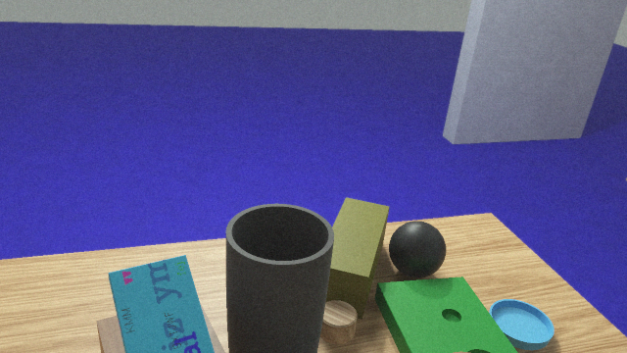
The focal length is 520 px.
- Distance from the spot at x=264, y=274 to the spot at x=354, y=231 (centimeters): 17.4 centimetres
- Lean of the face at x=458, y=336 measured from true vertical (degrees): 90 deg
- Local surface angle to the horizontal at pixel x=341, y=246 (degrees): 0 deg
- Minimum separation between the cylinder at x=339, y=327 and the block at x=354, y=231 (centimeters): 0.5 centimetres
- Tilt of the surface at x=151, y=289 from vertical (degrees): 58 deg
